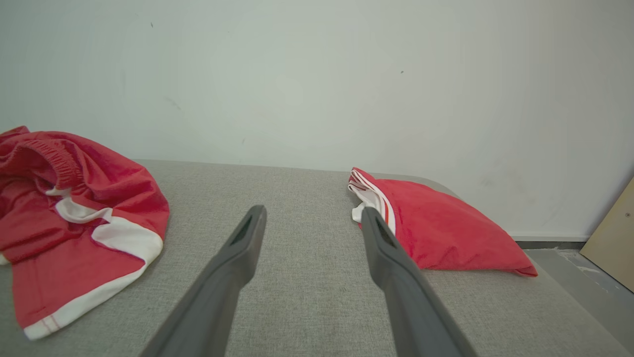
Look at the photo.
- Range to pixel x=151, y=240? Round it. Tell me briefly.
- 23 cm from the camera.
- Range to pixel x=268, y=185? Round it. Tell me briefly.
- 38 cm from the camera.
- Range to pixel x=424, y=311? Round it. Tell me briefly.
- 6 cm from the camera.
- Range to pixel x=472, y=219? Round it. Tell me briefly.
- 30 cm from the camera.
- Range to pixel x=181, y=23? Round it. Tell me briefly.
- 51 cm from the camera.
- Range to pixel x=582, y=100? Round it. Tell me briefly.
- 64 cm from the camera.
- Camera-to-pixel x=253, y=141 range? Round it. Tell me briefly.
- 63 cm, roughly.
